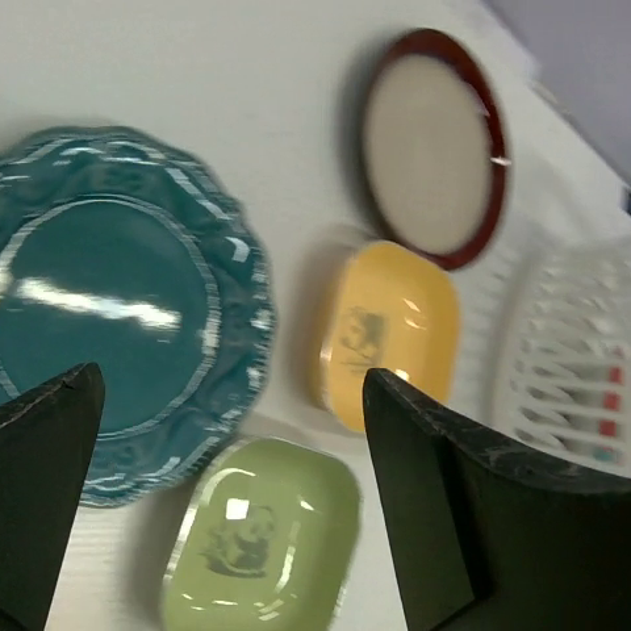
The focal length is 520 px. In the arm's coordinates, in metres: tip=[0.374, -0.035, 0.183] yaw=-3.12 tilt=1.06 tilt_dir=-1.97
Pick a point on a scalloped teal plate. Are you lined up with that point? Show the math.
Scalloped teal plate: pixel (87, 309)
Where the gripper would land if lowered vertically: (64, 359)
Error right in the picture ≈ 0.011 m
Error up in the picture ≈ 0.028 m
Picture right, in the arm's axes = (cos(yaw), sin(yaw)) = (cos(-3.12), sin(-3.12)) = (-1.000, -0.022)
Picture up, in the arm's axes = (-sin(yaw), cos(yaw)) = (0.022, -1.000)
Move = error right × picture right + error up × picture up = 0.011 × (-1.000, -0.022) + 0.028 × (0.022, -1.000) = (-0.010, -0.028) m
Goal = tip + move = (0.374, -0.035) + (-0.010, -0.028) = (0.364, -0.063) m
Length of the move = √((-0.010)² + (-0.028)²) = 0.030 m
Lined up (within 0.02 m)? 0.030 ≥ 0.02, so no
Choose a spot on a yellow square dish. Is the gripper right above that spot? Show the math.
Yellow square dish: pixel (387, 337)
Where the gripper would land if lowered vertically: (64, 359)
Error right in the picture ≈ 0.259 m
Error up in the picture ≈ 0.012 m
Picture right, in the arm's axes = (cos(yaw), sin(yaw)) = (cos(-3.12), sin(-3.12)) = (-1.000, -0.022)
Picture up, in the arm's axes = (-sin(yaw), cos(yaw)) = (0.022, -1.000)
Move = error right × picture right + error up × picture up = 0.259 × (-1.000, -0.022) + 0.012 × (0.022, -1.000) = (-0.259, -0.018) m
Goal = tip + move = (0.374, -0.035) + (-0.259, -0.018) = (0.115, -0.053) m
Length of the move = √((-0.259)² + (-0.018)²) = 0.260 m
Lined up (within 0.02 m)? 0.260 ≥ 0.02, so no
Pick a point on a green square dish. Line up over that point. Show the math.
Green square dish: pixel (259, 531)
Where the gripper would land if lowered vertically: (64, 359)
Error right in the picture ≈ 0.135 m
Error up in the picture ≈ -0.124 m
Picture right, in the arm's axes = (cos(yaw), sin(yaw)) = (cos(-3.12), sin(-3.12)) = (-1.000, -0.022)
Picture up, in the arm's axes = (-sin(yaw), cos(yaw)) = (0.022, -1.000)
Move = error right × picture right + error up × picture up = 0.135 × (-1.000, -0.022) + (-0.124) × (0.022, -1.000) = (-0.138, 0.121) m
Goal = tip + move = (0.374, -0.035) + (-0.138, 0.121) = (0.236, 0.086) m
Length of the move = √((-0.138)² + 0.121²) = 0.184 m
Lined up before moving (within 0.02 m)? 0.184 ≥ 0.02, so no
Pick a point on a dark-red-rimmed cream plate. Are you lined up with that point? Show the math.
Dark-red-rimmed cream plate: pixel (431, 145)
Where the gripper would land if lowered vertically: (64, 359)
Error right in the picture ≈ 0.315 m
Error up in the picture ≈ 0.184 m
Picture right, in the arm's axes = (cos(yaw), sin(yaw)) = (cos(-3.12), sin(-3.12)) = (-1.000, -0.022)
Picture up, in the arm's axes = (-sin(yaw), cos(yaw)) = (0.022, -1.000)
Move = error right × picture right + error up × picture up = 0.315 × (-1.000, -0.022) + 0.184 × (0.022, -1.000) = (-0.311, -0.191) m
Goal = tip + move = (0.374, -0.035) + (-0.311, -0.191) = (0.063, -0.226) m
Length of the move = √((-0.311)² + (-0.191)²) = 0.365 m
Lined up (within 0.02 m)? 0.365 ≥ 0.02, so no
